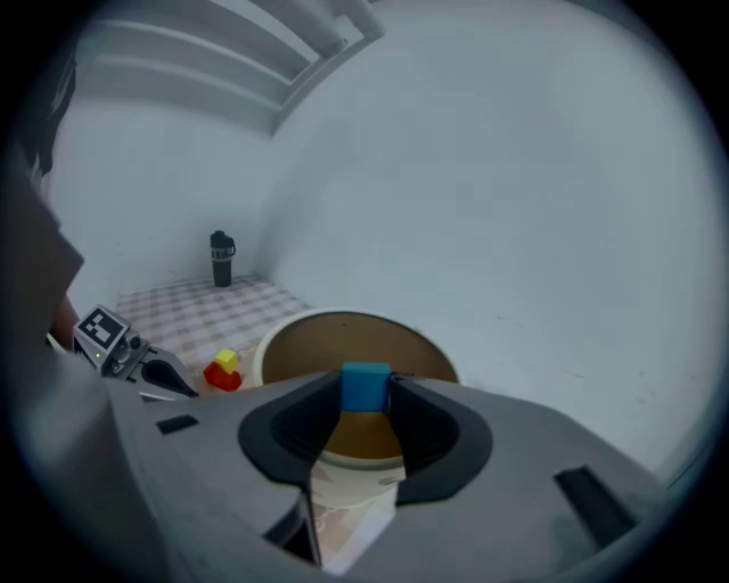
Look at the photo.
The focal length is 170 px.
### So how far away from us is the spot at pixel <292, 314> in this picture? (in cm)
52.1 centimetres

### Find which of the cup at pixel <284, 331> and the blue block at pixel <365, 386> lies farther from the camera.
The cup

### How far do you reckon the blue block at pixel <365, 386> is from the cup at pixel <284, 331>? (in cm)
9.8 centimetres

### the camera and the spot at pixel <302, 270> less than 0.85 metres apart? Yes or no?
Yes

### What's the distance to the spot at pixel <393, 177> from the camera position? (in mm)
398 millimetres

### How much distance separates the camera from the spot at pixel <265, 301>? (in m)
0.561 metres

